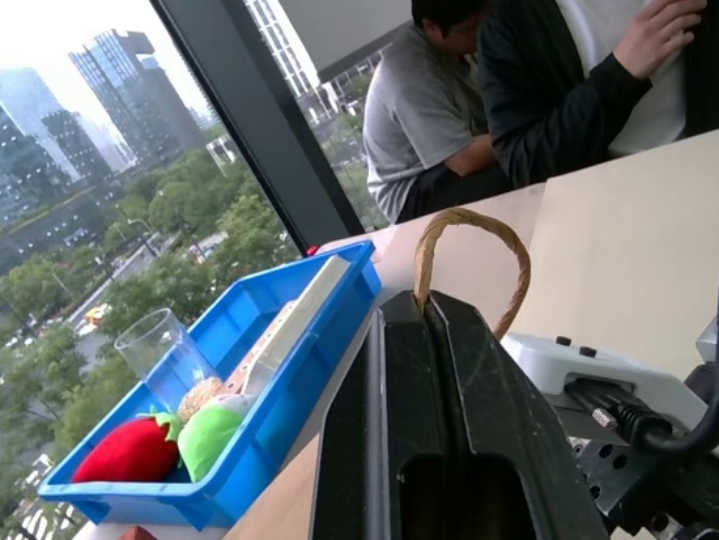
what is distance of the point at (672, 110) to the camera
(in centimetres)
About 82.8 cm

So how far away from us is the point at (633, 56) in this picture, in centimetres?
About 78.1 cm

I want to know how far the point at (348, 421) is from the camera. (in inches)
About 2.6 in

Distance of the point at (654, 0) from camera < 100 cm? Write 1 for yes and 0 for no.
1

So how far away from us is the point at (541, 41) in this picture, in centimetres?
About 84.7 cm

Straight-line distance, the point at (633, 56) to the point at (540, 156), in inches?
About 7.8 in

